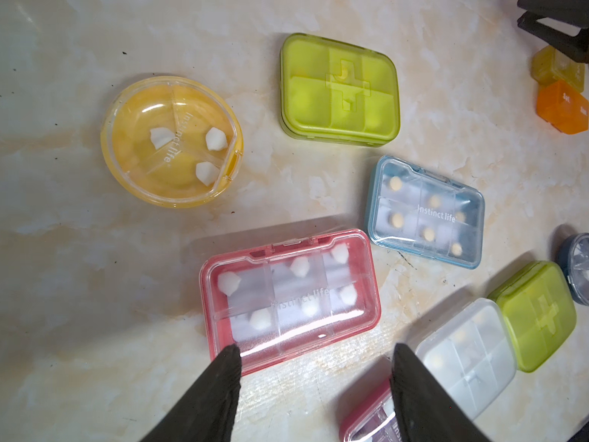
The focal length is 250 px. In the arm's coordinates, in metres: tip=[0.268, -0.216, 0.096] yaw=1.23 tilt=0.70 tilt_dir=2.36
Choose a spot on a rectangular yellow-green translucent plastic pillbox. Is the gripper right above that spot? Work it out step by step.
Rectangular yellow-green translucent plastic pillbox: pixel (339, 81)
Where the gripper would land: (274, 324)
Error right in the picture ≈ 0.045 m
Error up in the picture ≈ 0.161 m
Picture right, in the arm's axes = (cos(yaw), sin(yaw)) = (cos(1.23), sin(1.23)) = (0.334, 0.942)
Picture up, in the arm's axes = (-sin(yaw), cos(yaw)) = (-0.942, 0.334)
Move = error right * picture right + error up * picture up = 0.045 * (0.334, 0.942) + 0.161 * (-0.942, 0.334) = (-0.137, 0.096) m
Goal = tip + move = (0.268, -0.216) + (-0.137, 0.096) = (0.131, -0.120) m
Length of the move = sqrt((-0.137)^2 + 0.096^2) = 0.167 m
Lined up (within 0.02 m)? 0.167 >= 0.02, so no
